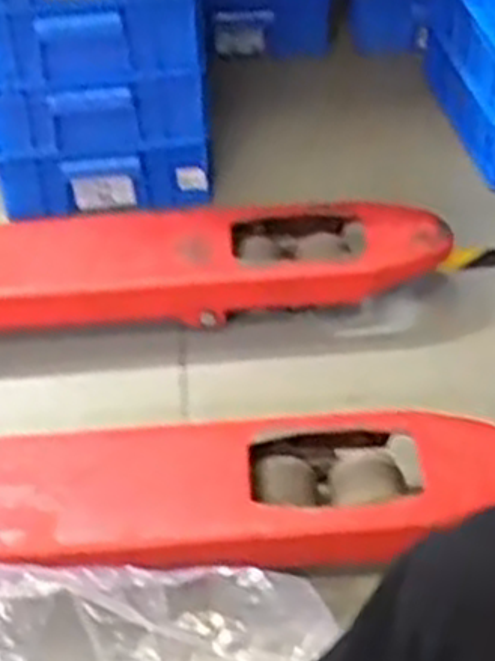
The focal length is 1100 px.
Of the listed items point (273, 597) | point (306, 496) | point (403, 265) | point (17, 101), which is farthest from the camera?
point (17, 101)

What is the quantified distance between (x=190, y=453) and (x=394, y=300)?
408 mm

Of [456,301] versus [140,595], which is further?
[456,301]

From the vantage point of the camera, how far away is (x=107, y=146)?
146.7 centimetres

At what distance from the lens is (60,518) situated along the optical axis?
40.11 inches

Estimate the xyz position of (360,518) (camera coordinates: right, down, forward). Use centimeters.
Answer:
(10.3, 17.1, 99.8)

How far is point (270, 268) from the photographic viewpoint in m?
1.285

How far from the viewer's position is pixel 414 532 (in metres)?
0.996

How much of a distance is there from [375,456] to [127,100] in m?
0.593

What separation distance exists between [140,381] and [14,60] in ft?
1.422

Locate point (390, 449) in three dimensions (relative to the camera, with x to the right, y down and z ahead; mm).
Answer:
(143, 119, 1098)

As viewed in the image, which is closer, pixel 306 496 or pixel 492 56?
pixel 306 496

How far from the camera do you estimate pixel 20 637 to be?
0.740 m

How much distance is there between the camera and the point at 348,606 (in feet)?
3.328

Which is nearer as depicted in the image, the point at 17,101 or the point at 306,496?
the point at 306,496

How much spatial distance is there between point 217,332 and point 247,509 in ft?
1.147

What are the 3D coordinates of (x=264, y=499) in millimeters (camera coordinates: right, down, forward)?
(16, 157, 1023)

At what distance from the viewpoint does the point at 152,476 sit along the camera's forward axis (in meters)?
1.055

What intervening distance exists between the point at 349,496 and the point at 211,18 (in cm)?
100.3

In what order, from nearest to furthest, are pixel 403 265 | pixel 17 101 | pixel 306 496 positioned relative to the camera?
pixel 306 496 < pixel 403 265 < pixel 17 101

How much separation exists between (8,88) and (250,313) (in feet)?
1.400

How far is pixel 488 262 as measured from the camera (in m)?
1.431

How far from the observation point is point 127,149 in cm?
146.8
